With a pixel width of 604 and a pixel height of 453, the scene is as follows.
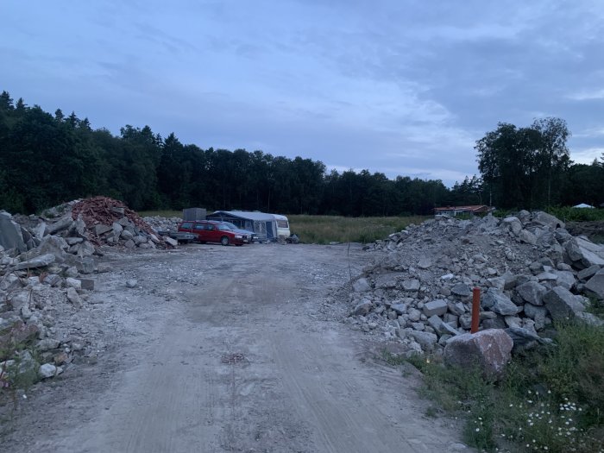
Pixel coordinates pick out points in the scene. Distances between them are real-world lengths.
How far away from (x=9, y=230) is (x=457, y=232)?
16891 mm

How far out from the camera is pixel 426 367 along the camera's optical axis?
296 inches

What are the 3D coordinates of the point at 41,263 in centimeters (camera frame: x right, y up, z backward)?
(-696, -99, -1323)

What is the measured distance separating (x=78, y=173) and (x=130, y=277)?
43.5 m

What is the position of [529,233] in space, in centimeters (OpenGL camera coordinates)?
(689, -21, -1499)

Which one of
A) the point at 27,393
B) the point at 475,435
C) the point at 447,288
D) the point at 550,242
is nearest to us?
the point at 475,435

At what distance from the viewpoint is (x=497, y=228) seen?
16.0 meters

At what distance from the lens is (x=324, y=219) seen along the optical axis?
63.2m

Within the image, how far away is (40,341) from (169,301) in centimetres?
412

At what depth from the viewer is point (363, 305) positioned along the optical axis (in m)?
11.0

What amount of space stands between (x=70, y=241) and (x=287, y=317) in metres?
14.6

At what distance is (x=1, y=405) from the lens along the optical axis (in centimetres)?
570

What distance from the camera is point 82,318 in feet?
31.5

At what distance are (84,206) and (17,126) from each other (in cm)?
3158

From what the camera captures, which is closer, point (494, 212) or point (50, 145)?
point (494, 212)

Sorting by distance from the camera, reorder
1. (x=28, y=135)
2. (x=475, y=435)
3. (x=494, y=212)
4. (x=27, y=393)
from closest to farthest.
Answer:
(x=475, y=435), (x=27, y=393), (x=494, y=212), (x=28, y=135)

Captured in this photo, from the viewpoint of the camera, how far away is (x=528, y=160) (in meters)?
50.0

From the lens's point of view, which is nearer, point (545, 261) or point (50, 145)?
point (545, 261)

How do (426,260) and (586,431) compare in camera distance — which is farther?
(426,260)

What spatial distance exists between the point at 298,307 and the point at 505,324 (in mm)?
4534

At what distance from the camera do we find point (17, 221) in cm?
2500

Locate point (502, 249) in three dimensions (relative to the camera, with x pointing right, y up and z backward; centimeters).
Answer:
(561, -65, -1382)

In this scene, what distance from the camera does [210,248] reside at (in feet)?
98.2
